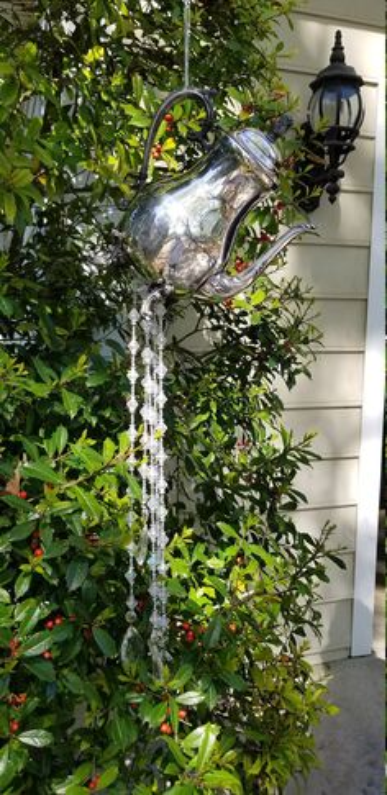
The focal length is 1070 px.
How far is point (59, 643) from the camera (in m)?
1.345
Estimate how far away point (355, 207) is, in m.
2.503
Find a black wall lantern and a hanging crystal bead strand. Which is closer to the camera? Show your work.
Black wall lantern: pixel (330, 128), depth ≈ 221.2 cm
Hanging crystal bead strand: pixel (159, 504), depth ≈ 141.7 cm
Compare the depths: 141.7 < 221.2
Closer: hanging crystal bead strand
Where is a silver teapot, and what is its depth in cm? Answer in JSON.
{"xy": [202, 210], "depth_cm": 128.7}
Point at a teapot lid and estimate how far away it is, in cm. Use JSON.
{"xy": [259, 149], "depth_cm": 125.7}
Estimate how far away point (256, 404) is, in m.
1.807
